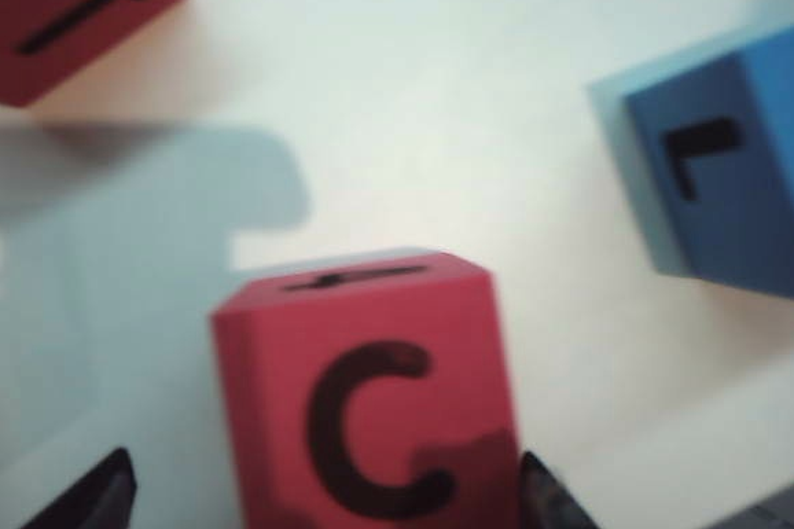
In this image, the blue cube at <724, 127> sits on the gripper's right.
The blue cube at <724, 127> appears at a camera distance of 4.9 in.
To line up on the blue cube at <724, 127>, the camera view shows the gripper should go up.
